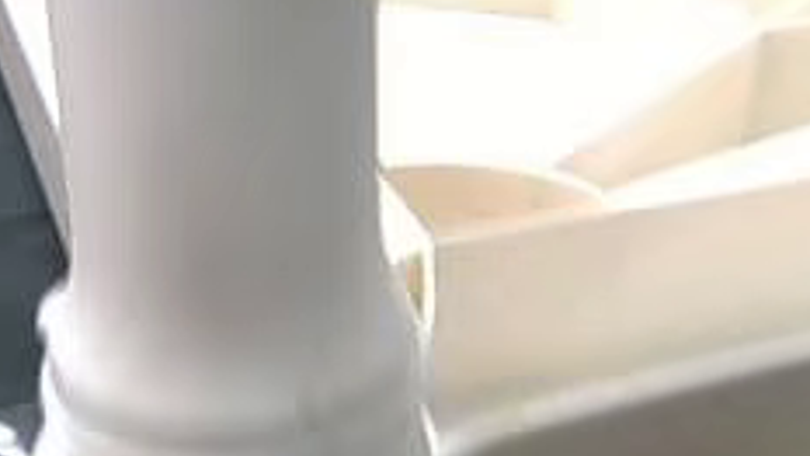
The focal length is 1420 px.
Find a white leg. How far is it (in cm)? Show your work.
Location: (234, 377)
Edge pixels: (67, 163), (373, 141)
Span in the image = √((373 − 67)² + (163 − 141)²) = 307 px
Physical span ≈ 3.1 cm
Depth = focal length × physical span ÷ span in the image = 1420 × 3.1 ÷ 307 = 14.3 cm
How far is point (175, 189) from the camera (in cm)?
13.7
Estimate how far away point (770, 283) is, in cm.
18.3
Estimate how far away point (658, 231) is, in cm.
17.5
